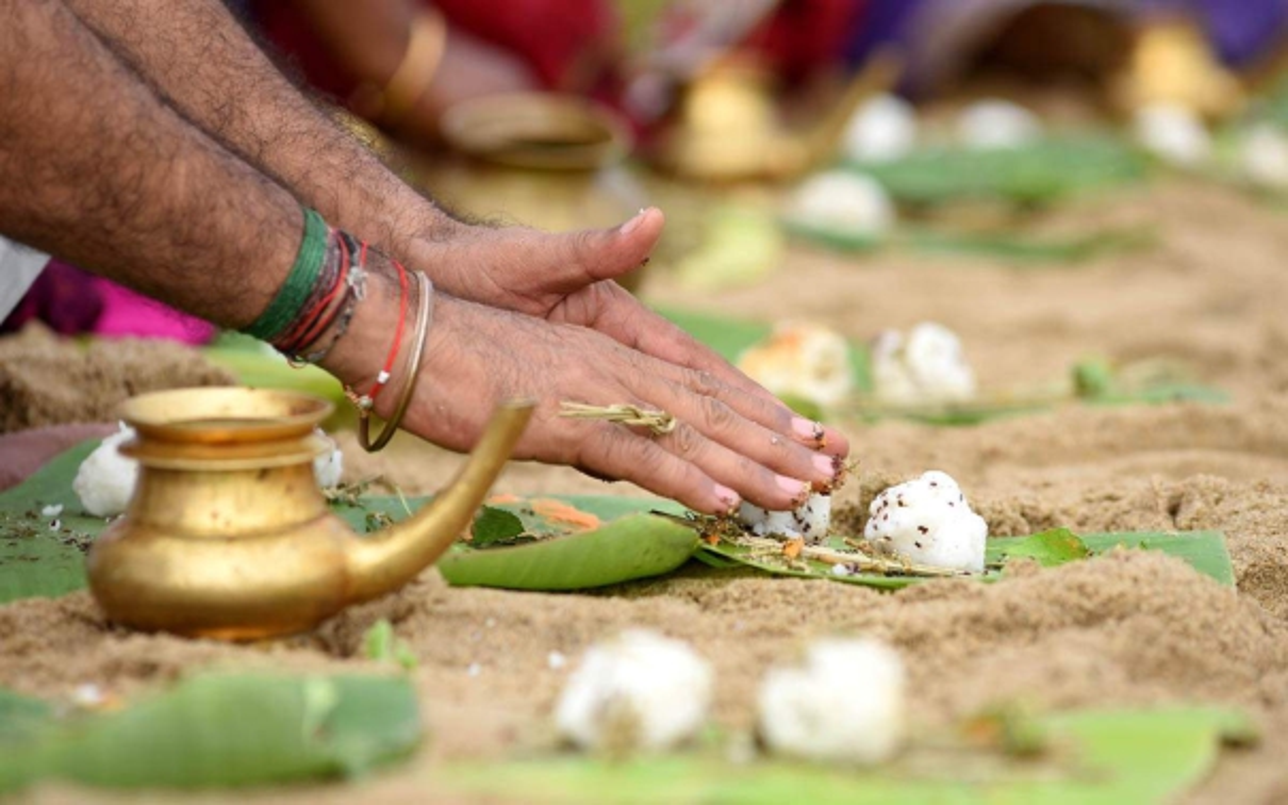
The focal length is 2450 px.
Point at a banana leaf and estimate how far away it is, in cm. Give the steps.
Location: (999, 554)
Endpoints: (701, 559), (1225, 550)
Span in pixels = √((1225 - 701)² + (559 - 550)²) = 524 px
Physical span ≈ 22.0 cm
Depth = focal length × physical span / span in pixels = 2450 × 22.0 / 524 = 102.9 cm
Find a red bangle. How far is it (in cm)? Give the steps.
Location: (394, 348)
Endpoints: (365, 414), (401, 265)
Span in pixels = √((401 - 365)² + (414 - 265)²) = 153 px
Physical span ≈ 6.2 cm
Depth = focal length × physical span / span in pixels = 2450 × 6.2 / 153 = 99.3 cm
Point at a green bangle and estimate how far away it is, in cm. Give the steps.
Location: (294, 282)
Endpoints: (265, 339), (324, 222)
Span in pixels = √((324 - 265)² + (339 - 222)²) = 131 px
Physical span ≈ 5.2 cm
Depth = focal length × physical span / span in pixels = 2450 × 5.2 / 131 = 97.3 cm
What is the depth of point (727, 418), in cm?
101.5
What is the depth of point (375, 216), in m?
1.121
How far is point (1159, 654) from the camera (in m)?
0.916
